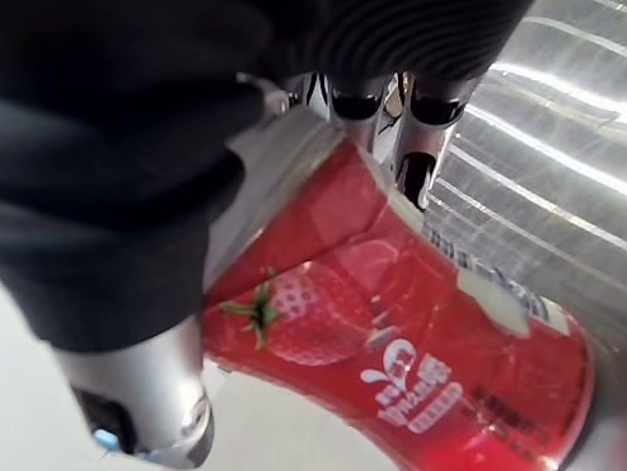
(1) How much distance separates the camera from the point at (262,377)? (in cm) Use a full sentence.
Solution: The point at (262,377) appears at a camera distance of 9.5 cm.
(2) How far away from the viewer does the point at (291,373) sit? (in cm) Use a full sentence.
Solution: The point at (291,373) appears at a camera distance of 9.4 cm.
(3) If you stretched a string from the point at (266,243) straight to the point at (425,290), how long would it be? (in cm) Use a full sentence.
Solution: The actual distance between the point at (266,243) and the point at (425,290) is close to 4.7 cm.
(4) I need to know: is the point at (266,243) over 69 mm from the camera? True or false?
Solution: true
